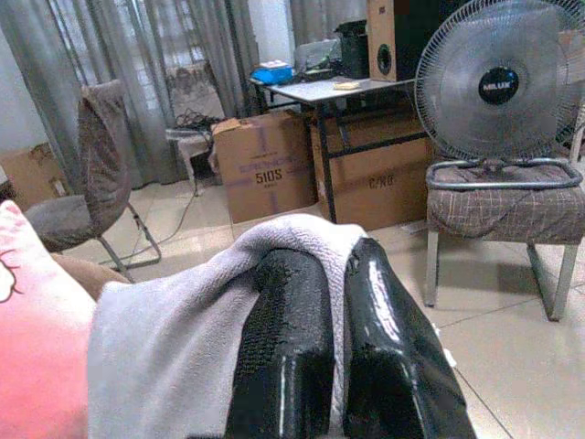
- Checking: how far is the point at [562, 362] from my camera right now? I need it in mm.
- 1015 millimetres, roughly.
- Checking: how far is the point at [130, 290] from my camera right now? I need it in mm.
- 156 millimetres, roughly.
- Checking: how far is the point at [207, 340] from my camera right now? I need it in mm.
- 103 millimetres, roughly.
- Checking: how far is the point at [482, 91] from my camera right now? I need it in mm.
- 1012 millimetres, roughly.
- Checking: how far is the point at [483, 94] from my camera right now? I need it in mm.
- 1012 millimetres, roughly.
